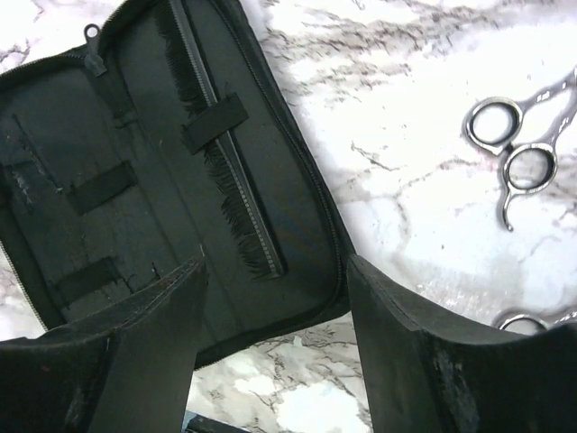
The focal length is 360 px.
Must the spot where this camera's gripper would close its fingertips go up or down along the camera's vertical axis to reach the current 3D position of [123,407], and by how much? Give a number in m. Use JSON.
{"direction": "down", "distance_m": 0.019}

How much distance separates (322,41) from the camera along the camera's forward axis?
19.9cm

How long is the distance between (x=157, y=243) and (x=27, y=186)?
0.311 ft

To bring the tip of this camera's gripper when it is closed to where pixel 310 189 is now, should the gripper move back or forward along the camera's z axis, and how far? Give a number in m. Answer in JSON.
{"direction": "forward", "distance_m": 0.049}

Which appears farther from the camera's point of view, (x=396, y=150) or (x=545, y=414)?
(x=396, y=150)

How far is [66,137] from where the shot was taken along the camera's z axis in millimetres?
225

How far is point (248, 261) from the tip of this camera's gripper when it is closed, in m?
0.063

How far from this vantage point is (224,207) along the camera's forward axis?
0.209 meters

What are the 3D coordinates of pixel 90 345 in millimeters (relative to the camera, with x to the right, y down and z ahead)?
(-36, 23, 63)

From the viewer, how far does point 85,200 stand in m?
0.228

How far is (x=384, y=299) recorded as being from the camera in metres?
0.093

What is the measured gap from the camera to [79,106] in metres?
0.223

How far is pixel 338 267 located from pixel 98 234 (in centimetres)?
15.6

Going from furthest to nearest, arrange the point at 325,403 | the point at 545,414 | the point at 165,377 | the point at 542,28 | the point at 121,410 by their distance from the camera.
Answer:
the point at 325,403
the point at 542,28
the point at 165,377
the point at 121,410
the point at 545,414

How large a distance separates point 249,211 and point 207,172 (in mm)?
35

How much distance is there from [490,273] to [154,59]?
229 millimetres

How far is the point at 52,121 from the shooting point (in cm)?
22.4

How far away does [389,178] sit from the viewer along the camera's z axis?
0.655ft

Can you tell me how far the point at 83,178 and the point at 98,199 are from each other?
1.7 cm

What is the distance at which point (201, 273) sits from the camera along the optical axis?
0.437ft

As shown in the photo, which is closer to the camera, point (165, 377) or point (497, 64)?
point (165, 377)

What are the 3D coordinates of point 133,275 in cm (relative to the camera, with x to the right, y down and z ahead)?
(-10.2, 3.7, 23.0)

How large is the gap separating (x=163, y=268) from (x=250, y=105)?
0.115m

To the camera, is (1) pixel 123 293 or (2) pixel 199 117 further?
(1) pixel 123 293

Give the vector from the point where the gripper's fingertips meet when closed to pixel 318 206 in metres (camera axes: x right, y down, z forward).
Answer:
(0.021, -0.026, 0.048)

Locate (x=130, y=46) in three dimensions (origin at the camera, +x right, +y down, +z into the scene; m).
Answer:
(-0.097, -0.104, 0.211)

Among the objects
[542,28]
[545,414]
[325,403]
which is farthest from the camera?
[325,403]
